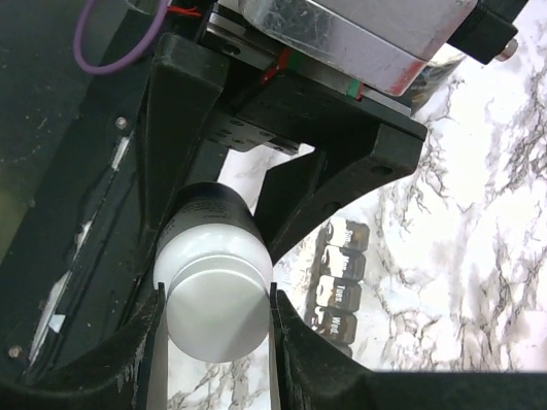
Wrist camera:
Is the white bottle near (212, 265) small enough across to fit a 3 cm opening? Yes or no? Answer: No.
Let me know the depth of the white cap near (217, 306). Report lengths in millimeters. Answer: 142 mm.
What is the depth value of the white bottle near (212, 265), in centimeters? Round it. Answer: 14 cm.
